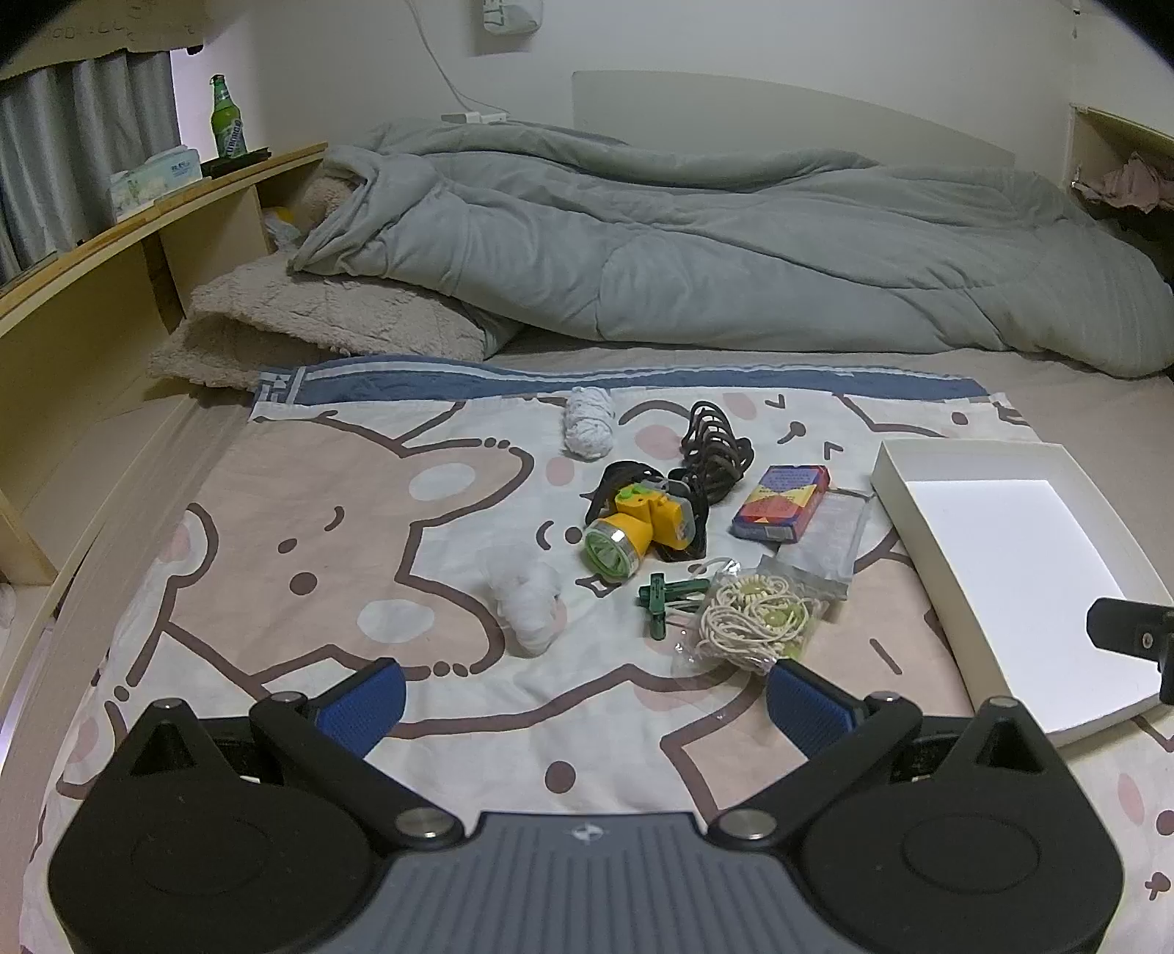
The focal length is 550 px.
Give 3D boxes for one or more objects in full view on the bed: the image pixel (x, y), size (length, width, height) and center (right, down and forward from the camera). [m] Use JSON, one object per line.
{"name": "white string bundle", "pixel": [753, 621], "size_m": [0.075, 0.074, 0.032], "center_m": [0.116, 0.103, 0.349]}

